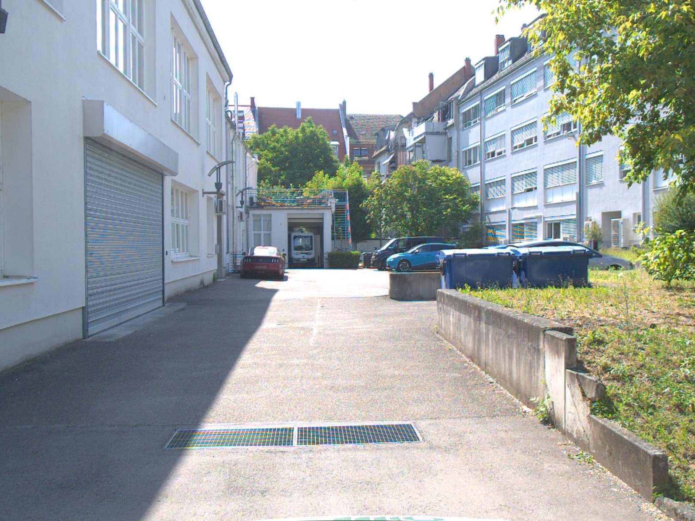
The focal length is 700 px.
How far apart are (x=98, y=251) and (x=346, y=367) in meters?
5.72

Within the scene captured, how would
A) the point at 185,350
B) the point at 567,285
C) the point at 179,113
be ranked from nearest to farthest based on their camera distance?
the point at 185,350 < the point at 567,285 < the point at 179,113

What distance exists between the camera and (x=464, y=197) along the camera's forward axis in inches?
2060

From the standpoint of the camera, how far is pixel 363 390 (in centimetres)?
765

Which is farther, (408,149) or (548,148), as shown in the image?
(408,149)

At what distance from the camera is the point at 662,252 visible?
8601 millimetres

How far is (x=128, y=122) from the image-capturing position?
14.5 meters

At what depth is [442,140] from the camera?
204 ft

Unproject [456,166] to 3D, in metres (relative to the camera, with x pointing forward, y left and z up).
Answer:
(59.85, -9.34, 7.68)

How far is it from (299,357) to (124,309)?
5897 millimetres

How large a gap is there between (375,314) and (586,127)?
6945 mm

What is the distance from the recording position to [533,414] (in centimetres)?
650

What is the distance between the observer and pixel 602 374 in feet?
18.2

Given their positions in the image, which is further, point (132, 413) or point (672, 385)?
point (132, 413)

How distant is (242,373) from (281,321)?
5940mm

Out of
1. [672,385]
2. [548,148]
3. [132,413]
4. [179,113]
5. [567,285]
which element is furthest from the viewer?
[548,148]

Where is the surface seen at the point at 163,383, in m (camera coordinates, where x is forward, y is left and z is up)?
(8.14, 2.12, -1.36)

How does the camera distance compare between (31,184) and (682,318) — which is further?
(31,184)

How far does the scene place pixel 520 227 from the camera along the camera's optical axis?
1872 inches

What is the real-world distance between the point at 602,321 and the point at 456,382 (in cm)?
186

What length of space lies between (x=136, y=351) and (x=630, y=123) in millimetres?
7637

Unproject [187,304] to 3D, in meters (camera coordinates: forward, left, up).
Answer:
(18.24, 4.16, -1.09)

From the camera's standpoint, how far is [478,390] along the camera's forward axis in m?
7.52
